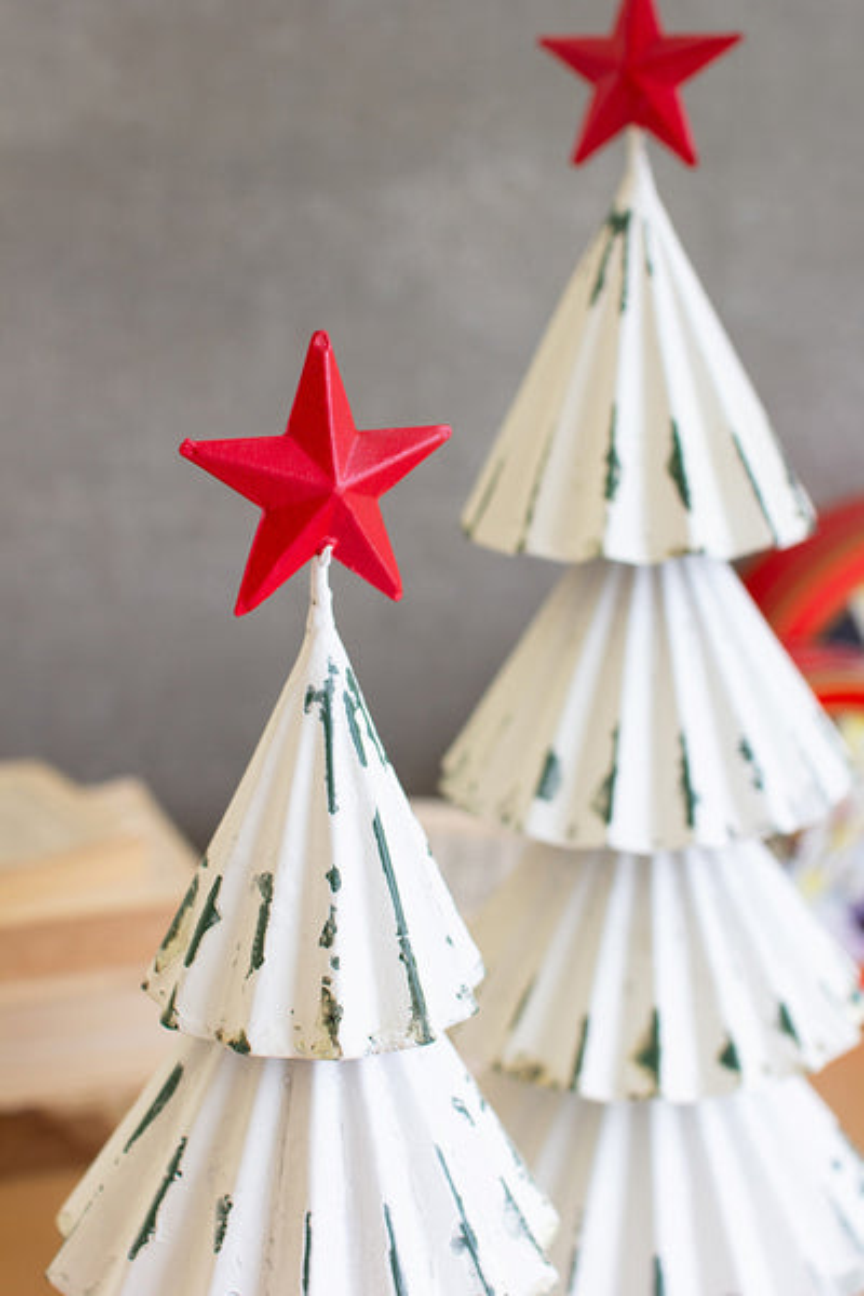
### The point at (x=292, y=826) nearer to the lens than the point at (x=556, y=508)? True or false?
true

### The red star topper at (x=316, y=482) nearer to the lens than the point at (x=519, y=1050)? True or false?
true

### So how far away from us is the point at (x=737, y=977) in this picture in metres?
0.633 metres from the camera.

